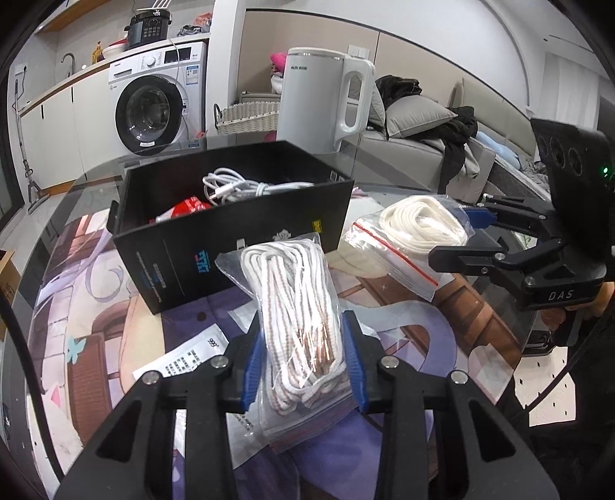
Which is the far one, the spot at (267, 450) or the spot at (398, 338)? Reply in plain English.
The farther one is the spot at (398, 338).

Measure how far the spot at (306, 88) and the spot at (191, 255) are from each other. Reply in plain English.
They're about 0.397 metres apart.

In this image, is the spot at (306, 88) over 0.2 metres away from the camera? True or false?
true

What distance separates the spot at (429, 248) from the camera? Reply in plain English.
About 0.145 metres.

